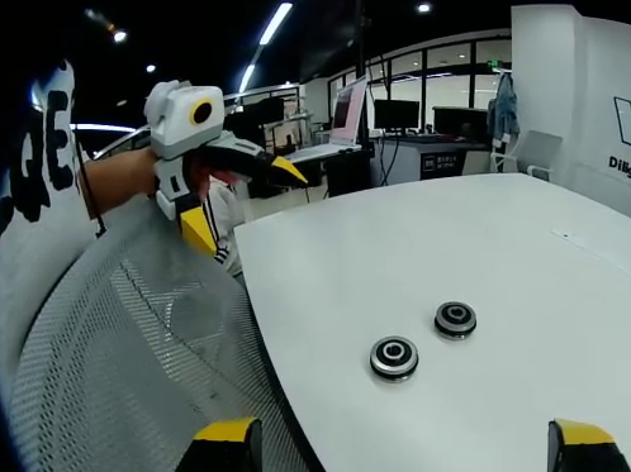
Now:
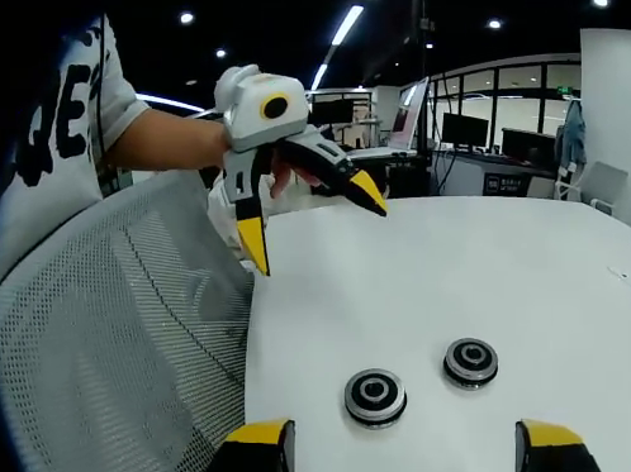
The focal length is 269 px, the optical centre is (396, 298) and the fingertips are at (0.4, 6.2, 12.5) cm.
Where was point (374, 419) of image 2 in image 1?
[398, 373]
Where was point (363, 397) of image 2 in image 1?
[386, 358]
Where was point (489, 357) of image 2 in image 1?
[469, 313]
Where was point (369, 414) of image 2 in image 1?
[394, 369]
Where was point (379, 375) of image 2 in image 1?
[394, 340]
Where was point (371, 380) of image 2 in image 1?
[390, 344]
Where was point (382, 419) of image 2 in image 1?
[404, 372]
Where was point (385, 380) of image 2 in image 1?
[400, 343]
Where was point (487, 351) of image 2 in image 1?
[466, 309]
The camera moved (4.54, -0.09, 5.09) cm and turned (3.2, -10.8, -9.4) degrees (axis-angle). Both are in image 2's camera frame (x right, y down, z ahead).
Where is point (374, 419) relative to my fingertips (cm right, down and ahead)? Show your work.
In image 1: (398, 373)
Lens distortion: small
Without the rotation = (398, 373) rotated by (-3.2, 10.8, 9.4) degrees = (436, 394)
Parallax in x = 436 - 374 = 62 px
Pixels from centre = 436 - 396 = 40 px
Depth = (focal length * move right - pixels from centre * move ahead) / parallax = (269 * 4.54 - 40 * 5.09) / 62 = (1221.26 - 203.6) / 62 = 1017.66 / 62 = 16.4 cm
Right of the camera ~ -1.4 cm
Down from the camera ~ 8.0 cm
From the fingertips = (right, down, depth) - fingertips = (-1.4, 8.0, 16.4) - (0.4, 6.2, 12.5) = (-1.8, 1.8, 3.9) cm
Would closing now pinch that exact spot? no
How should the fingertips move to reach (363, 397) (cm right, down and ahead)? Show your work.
In image 1: (386, 358)
Lens distortion: small
Without the rotation = (386, 358) rotated by (-3.2, 10.8, 9.4) degrees = (426, 376)
Parallax in x = 426 - 363 = 63 px
Pixels from centre = 426 - 396 = 30 px
Depth = (focal length * move right - pixels from centre * move ahead) / parallax = (269 * 4.54 - 30 * 5.09) / 63 = (1221.26 - 152.7) / 63 = 1068.56 / 63 = 17.0 cm
Right of the camera ~ -2.2 cm
Down from the camera ~ 6.6 cm
From the fingertips = (right, down, depth) - fingertips = (-2.2, 6.6, 17.0) - (0.4, 6.2, 12.5) = (-2.6, 0.4, 4.5) cm
Would closing now pinch that exact spot? no
